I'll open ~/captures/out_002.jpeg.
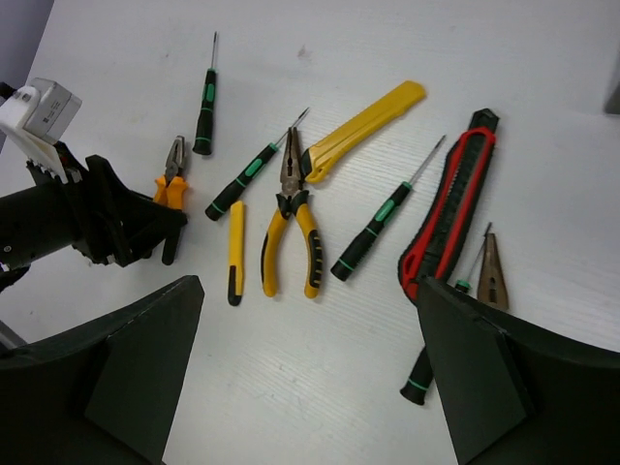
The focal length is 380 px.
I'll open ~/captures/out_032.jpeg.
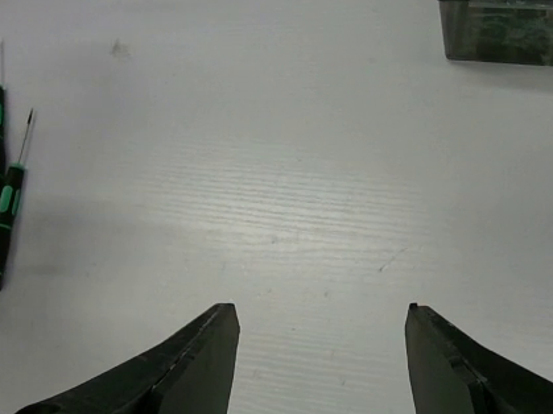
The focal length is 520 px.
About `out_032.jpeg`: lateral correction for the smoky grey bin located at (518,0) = Right: 10.0 cm.
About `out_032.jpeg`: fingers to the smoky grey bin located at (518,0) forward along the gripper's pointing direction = 18.3 cm.
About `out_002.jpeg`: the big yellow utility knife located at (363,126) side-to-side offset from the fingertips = Right: 4.8 cm.
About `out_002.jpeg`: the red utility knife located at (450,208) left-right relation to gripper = Right.
